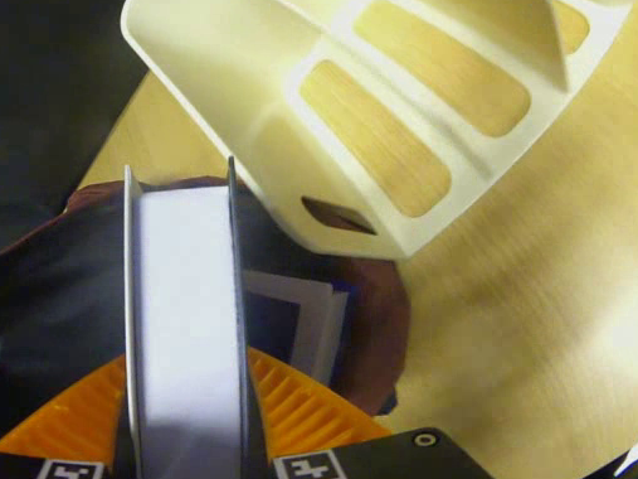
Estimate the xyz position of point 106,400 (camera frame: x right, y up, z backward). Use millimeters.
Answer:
(-56, -56, -98)

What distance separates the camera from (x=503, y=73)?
0.260m

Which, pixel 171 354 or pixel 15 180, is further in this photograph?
pixel 15 180

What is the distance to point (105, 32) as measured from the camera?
0.412 metres

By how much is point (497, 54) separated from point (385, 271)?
0.202 meters

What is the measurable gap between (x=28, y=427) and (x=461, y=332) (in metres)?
0.282

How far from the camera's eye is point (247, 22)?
0.934 ft

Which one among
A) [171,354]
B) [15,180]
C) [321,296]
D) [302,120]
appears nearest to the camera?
[171,354]

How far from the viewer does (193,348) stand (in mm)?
111

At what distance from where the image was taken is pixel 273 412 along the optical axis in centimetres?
10.4

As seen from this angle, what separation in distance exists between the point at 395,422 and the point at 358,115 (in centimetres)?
29.1

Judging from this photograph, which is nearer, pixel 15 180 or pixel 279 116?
pixel 279 116

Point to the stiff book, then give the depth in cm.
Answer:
(184, 376), 10.8 cm

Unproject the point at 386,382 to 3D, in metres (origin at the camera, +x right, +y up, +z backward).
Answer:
(0.058, -0.118, -0.282)

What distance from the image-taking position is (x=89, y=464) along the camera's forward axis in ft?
0.203

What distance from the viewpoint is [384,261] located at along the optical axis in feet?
0.968

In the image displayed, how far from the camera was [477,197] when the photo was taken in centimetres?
27.3

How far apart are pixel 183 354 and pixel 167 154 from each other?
44.5 cm
